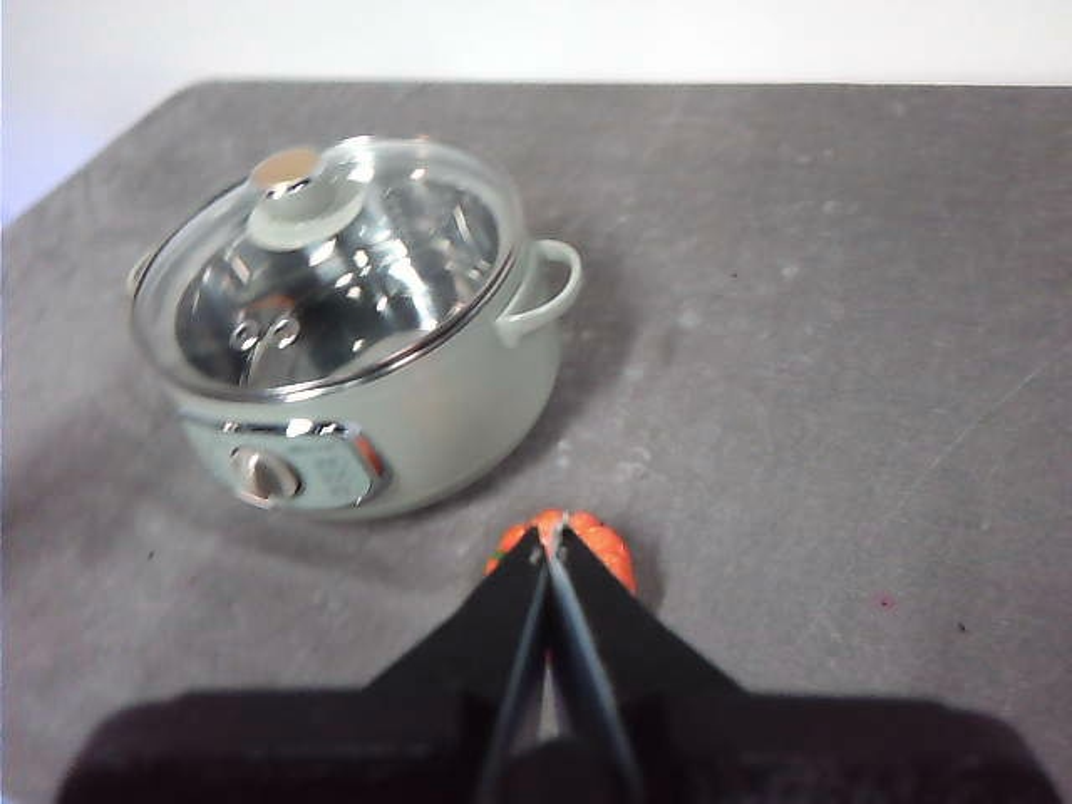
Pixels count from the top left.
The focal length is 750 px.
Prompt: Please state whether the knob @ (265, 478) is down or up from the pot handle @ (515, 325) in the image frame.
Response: Down

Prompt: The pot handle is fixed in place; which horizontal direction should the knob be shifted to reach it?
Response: Right

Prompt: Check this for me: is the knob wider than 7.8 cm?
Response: No

